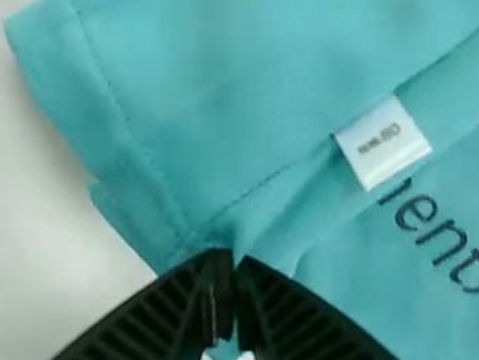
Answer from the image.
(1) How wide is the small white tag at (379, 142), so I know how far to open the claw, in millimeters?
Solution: 19 mm
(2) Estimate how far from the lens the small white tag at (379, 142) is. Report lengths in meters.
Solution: 0.153 m
